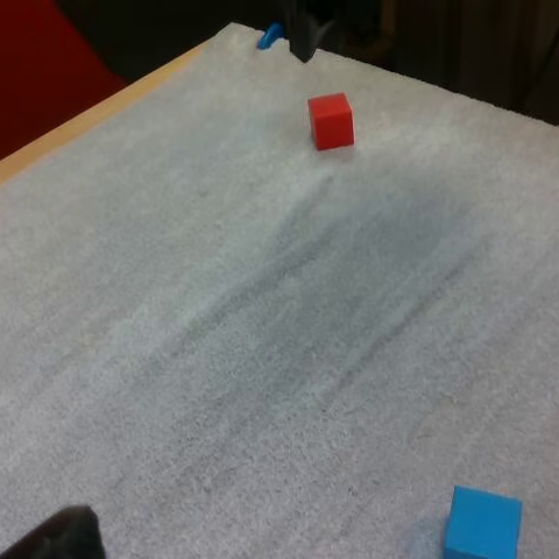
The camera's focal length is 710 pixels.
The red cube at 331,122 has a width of 3.7 cm.
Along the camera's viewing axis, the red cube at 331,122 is 63.7 cm out.
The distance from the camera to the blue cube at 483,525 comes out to 38.3 cm.
